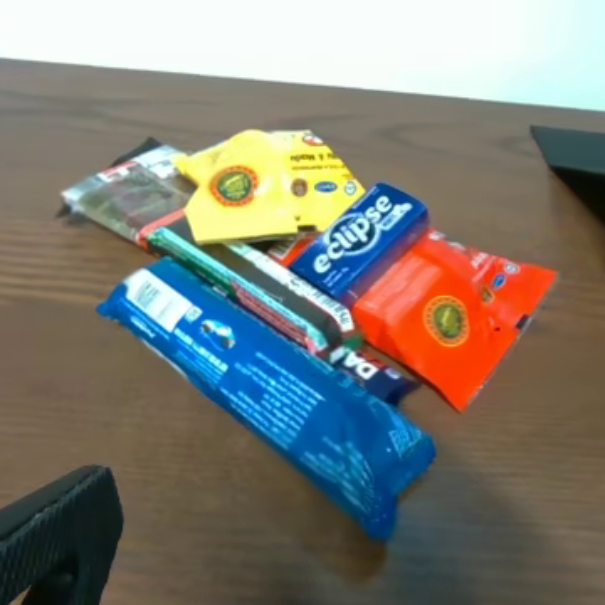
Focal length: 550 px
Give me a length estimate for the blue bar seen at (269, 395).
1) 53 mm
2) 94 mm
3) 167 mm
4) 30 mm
3
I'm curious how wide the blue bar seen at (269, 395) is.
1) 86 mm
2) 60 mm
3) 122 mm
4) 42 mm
4
